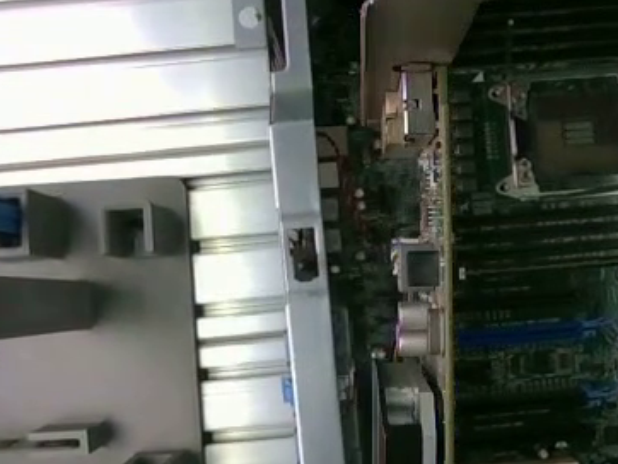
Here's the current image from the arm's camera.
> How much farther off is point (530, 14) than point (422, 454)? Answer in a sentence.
From the camera, point (530, 14) is more distant than point (422, 454) by 270mm.
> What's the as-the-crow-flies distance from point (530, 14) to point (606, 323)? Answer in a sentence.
A straight line from point (530, 14) to point (606, 323) would be 191mm long.
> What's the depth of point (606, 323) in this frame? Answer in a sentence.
From the lens, point (606, 323) is about 385mm away.
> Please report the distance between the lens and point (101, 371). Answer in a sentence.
The camera sees point (101, 371) at a depth of 426mm.
